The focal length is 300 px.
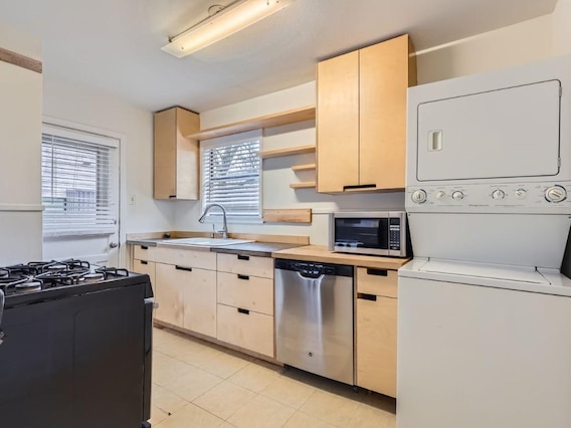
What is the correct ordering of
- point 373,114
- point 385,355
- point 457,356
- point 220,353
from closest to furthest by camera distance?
point 457,356
point 385,355
point 373,114
point 220,353

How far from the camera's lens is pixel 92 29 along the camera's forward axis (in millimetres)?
2006

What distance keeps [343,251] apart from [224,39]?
1.69 meters

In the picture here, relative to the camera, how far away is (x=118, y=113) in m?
3.22

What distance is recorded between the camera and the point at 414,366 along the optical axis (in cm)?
131

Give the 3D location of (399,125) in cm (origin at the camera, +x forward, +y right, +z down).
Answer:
(200, 76, -59)

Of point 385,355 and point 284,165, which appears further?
point 284,165

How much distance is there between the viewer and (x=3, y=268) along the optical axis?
1.32 metres

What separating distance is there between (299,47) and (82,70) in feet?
6.11

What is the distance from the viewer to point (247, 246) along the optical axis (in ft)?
8.49

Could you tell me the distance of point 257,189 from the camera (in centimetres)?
311

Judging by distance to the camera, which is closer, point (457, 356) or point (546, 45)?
point (457, 356)

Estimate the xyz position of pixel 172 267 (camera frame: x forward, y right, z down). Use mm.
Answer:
(2862, -1063, 507)

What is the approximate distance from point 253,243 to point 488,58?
7.51ft

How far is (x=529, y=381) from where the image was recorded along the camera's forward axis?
111 centimetres

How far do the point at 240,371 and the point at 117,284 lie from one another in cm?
146

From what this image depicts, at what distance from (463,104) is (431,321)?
1029 mm

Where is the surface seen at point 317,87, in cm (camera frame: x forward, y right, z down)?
(235, 25, -98)

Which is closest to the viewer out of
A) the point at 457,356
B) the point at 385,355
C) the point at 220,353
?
the point at 457,356

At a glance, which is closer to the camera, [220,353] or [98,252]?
[220,353]

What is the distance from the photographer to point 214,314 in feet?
8.41

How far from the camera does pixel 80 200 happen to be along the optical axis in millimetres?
2983

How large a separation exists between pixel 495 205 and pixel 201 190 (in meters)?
2.93
